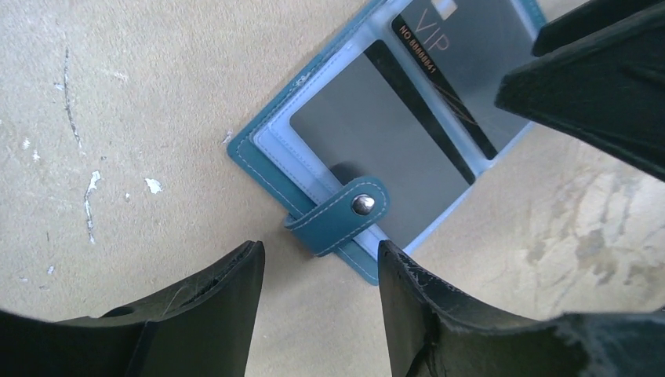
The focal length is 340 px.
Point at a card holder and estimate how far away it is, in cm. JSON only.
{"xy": [375, 135], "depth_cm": 15.2}
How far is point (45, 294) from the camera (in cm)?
13.8
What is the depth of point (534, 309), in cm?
22.1
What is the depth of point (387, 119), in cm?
15.2
